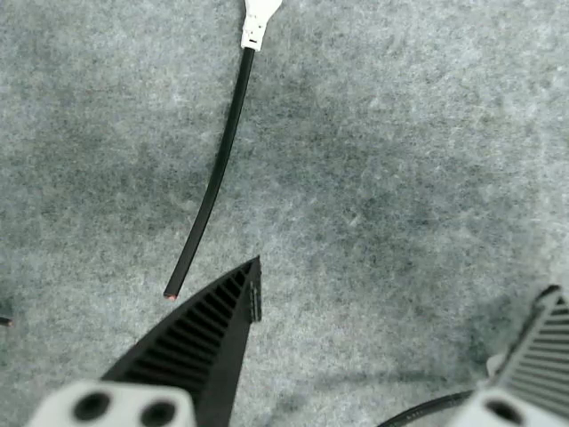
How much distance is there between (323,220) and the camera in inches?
7.58

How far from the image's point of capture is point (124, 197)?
0.655ft

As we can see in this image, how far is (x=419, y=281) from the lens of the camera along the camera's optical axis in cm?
19.0

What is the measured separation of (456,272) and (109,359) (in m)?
0.172

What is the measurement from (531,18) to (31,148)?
254 millimetres

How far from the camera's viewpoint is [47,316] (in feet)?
0.660

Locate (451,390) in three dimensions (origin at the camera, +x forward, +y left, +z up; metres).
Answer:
(0.190, -0.079, -0.083)

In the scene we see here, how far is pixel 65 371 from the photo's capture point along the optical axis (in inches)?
7.85

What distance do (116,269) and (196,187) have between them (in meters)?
0.056

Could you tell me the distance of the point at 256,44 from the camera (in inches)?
7.69

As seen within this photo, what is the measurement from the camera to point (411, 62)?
194mm

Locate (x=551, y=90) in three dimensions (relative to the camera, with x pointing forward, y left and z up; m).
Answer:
(0.190, -0.126, 0.058)

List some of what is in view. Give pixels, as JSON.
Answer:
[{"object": "short black cable", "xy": [219, 171]}]

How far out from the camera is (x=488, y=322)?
0.621ft

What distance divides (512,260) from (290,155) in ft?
0.378
